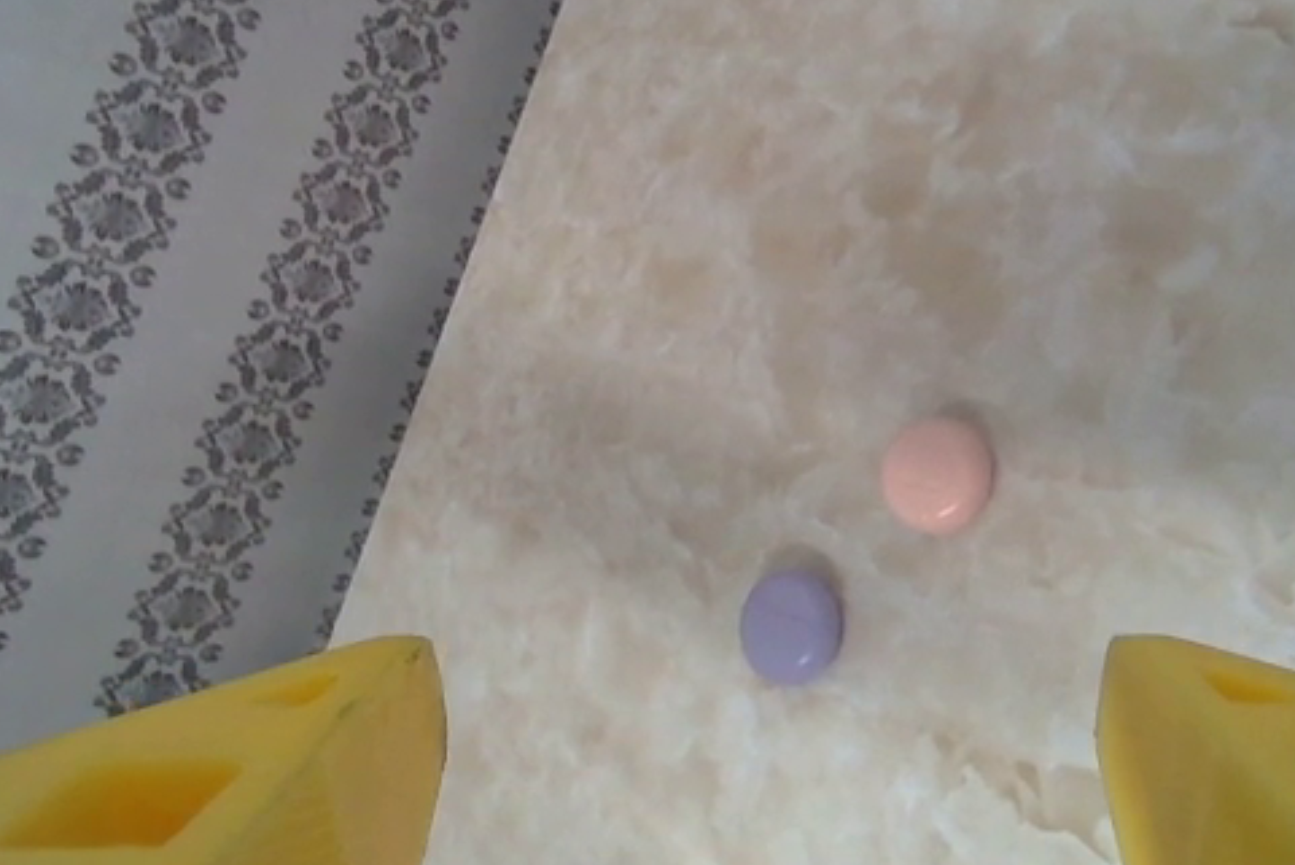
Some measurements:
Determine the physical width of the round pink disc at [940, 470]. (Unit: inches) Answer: About 1.9 inches
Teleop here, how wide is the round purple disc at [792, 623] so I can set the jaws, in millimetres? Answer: About 46 millimetres
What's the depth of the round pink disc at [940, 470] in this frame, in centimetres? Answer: About 43.7 centimetres
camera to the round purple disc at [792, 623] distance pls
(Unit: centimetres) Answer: About 46.0 centimetres
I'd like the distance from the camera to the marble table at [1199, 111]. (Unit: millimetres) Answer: About 432 millimetres
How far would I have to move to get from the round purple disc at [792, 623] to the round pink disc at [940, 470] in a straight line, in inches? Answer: About 3.8 inches
